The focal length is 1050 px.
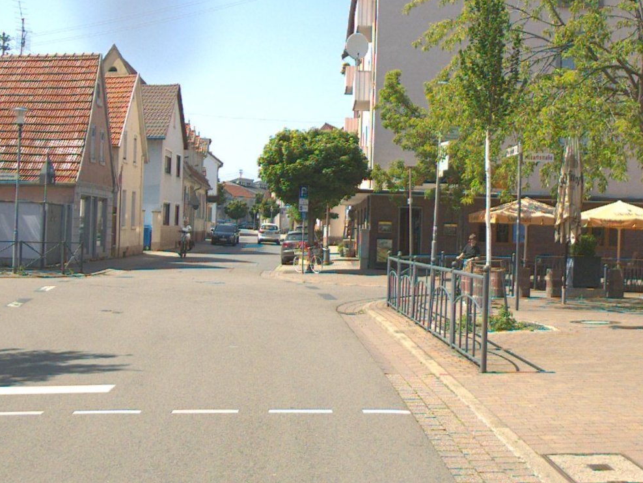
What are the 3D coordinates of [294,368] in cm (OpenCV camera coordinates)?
(-29, 127, 1105)

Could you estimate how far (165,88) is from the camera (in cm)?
6118

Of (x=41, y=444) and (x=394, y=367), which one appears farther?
(x=394, y=367)

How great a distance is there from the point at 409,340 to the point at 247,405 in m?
5.38

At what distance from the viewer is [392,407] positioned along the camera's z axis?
859cm

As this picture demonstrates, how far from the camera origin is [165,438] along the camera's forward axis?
7.26 metres

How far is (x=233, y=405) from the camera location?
8.66m

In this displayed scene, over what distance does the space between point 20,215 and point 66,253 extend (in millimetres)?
3698

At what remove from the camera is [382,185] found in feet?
117

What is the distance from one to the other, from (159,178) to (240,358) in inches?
1817

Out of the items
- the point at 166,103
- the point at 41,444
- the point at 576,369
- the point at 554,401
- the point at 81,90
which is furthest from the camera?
the point at 166,103

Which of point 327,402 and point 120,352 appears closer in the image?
point 327,402

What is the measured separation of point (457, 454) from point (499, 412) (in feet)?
5.07

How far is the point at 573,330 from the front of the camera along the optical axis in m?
14.5

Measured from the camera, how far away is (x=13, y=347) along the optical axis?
45.1ft

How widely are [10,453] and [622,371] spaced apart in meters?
6.19

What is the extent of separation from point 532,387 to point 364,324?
26.0 feet

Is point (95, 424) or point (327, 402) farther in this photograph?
point (327, 402)

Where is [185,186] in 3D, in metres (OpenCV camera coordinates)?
(-8.63, -3.35, 66.42)

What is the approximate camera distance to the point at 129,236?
157ft

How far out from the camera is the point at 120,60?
6730 centimetres

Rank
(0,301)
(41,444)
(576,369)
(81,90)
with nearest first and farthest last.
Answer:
(41,444) < (576,369) < (0,301) < (81,90)

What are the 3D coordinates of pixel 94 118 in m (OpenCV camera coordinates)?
(-8.60, -4.43, 39.67)
